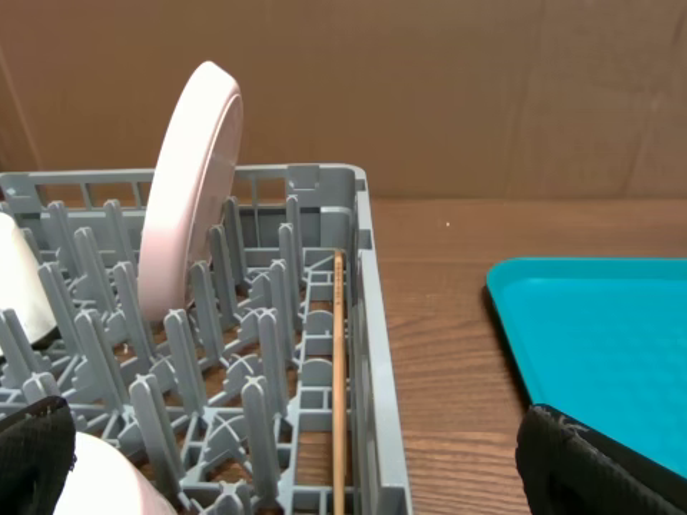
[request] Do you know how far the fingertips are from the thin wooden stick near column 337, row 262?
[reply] ~33.0 cm
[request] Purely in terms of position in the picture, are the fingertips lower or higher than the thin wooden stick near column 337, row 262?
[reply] lower
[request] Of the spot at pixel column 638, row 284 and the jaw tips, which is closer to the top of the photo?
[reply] the spot at pixel column 638, row 284
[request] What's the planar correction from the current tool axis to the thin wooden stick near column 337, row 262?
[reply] right by 3.4 cm, down by 11.7 cm
